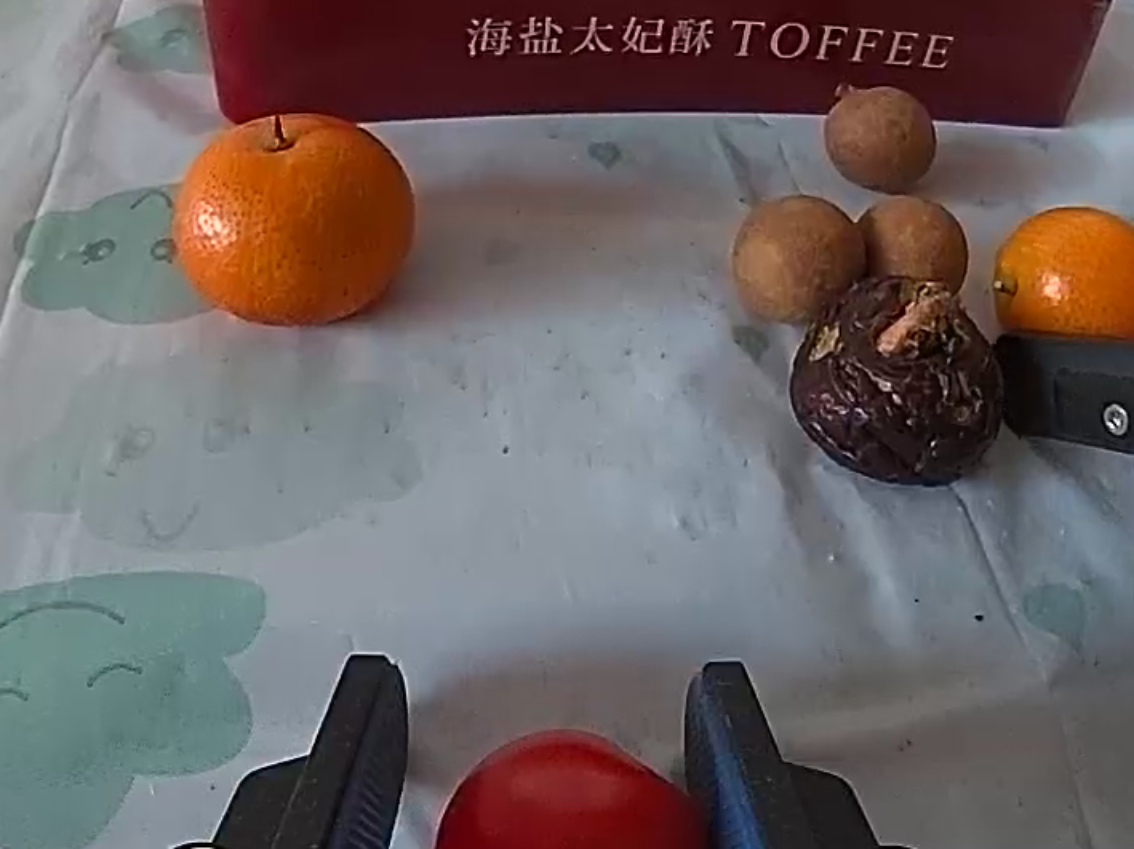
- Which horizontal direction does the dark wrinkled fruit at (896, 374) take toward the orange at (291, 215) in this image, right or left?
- left
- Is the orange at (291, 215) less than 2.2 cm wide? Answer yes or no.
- no
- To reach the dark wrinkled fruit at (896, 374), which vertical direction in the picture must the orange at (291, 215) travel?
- down
